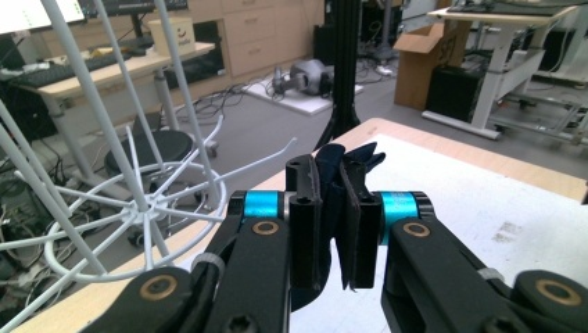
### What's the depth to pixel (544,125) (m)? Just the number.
1.90

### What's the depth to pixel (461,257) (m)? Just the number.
0.06

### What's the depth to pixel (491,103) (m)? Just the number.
1.80

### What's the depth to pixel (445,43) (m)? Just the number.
2.03

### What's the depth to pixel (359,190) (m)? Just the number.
0.09

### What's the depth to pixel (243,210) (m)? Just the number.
0.09

